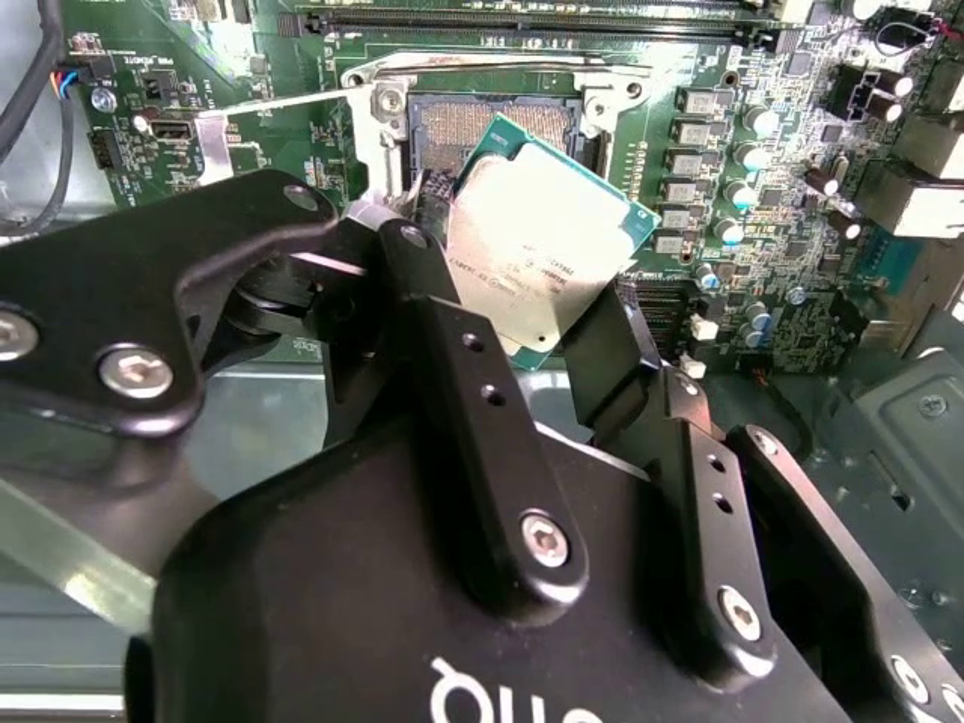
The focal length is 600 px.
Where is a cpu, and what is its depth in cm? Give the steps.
Location: (544, 249)
Opposite edges: (450, 200), (596, 296)
Apparent span = √((596 − 450)² + (296 − 200)²) = 175 px
Real span ≈ 4.5 cm
Depth = focal length × real span / apparent span = 600 × 4.5 / 175 = 15.4 cm
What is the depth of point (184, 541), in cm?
6.1
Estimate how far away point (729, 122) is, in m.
0.21
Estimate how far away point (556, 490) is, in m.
0.07
